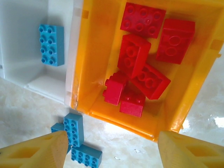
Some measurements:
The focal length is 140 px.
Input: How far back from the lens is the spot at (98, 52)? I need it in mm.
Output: Close to 166 mm.
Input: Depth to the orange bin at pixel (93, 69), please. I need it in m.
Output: I'd say 0.169 m.
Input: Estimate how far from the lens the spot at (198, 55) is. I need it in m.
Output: Maybe 0.120 m.
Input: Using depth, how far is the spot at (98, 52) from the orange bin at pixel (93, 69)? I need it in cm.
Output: ~2.1 cm
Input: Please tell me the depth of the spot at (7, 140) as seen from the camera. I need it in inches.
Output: It's about 15.9 in away.
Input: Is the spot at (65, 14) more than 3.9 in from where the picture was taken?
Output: yes
